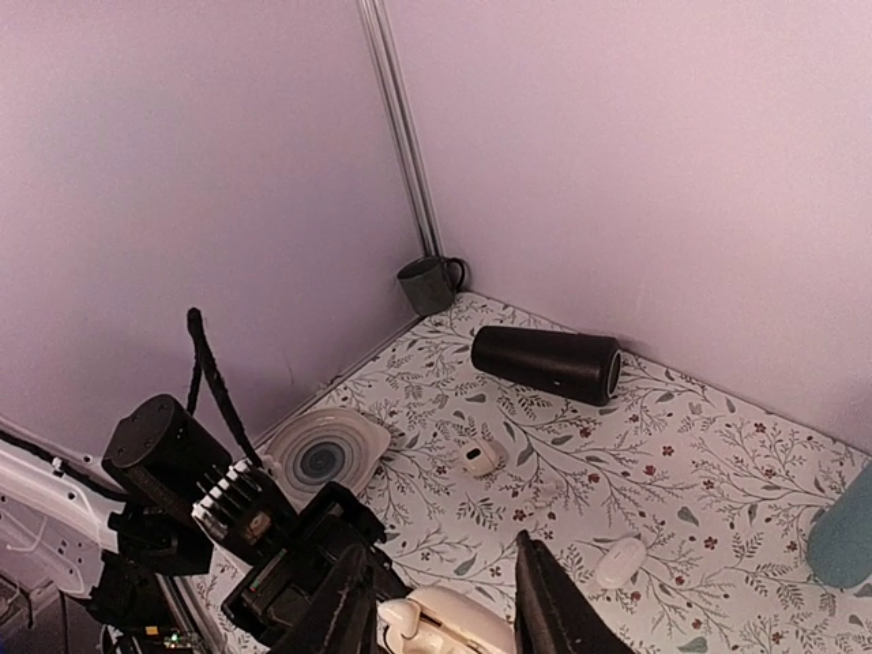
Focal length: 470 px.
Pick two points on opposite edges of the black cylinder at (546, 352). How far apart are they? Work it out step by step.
Actual size ~ 8.2 cm
Opposite edges: (542, 390), (549, 332)
Size in pixels = sqrt((549 - 542)**2 + (390 - 332)**2) = 58 px
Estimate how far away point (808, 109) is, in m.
0.321
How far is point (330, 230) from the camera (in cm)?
75.7
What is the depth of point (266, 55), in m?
0.566
